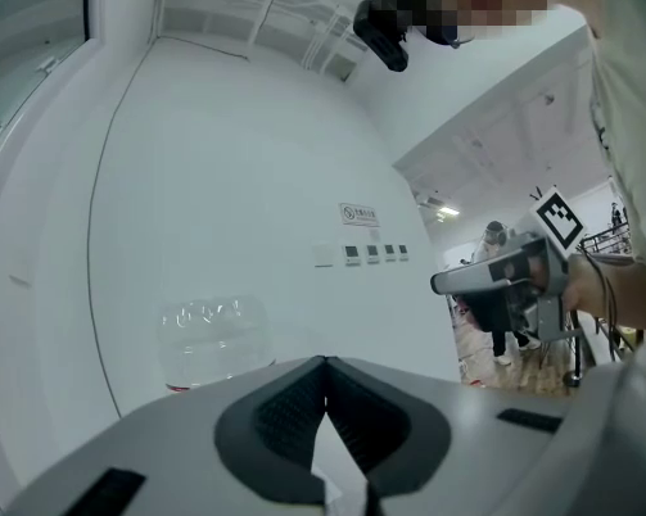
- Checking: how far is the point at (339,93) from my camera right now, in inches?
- 56.7 in
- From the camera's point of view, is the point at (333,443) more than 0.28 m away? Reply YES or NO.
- YES
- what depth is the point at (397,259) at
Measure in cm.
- 104.0 cm
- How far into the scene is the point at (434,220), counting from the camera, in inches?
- 195.7 in
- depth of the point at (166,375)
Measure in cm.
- 25.5 cm
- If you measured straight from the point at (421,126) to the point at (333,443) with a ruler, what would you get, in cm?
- 189.9 cm
